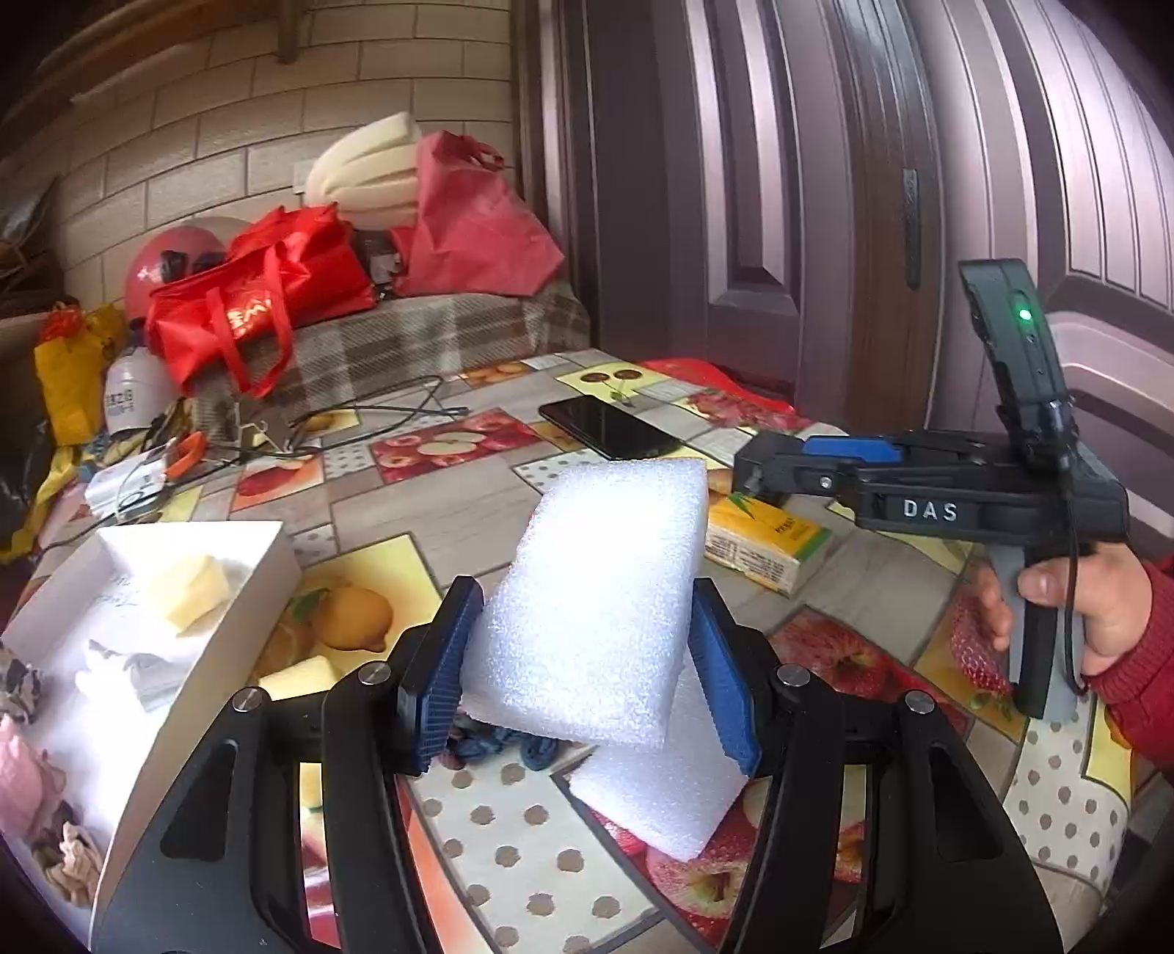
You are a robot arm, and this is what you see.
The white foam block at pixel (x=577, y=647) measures 5 cm across.
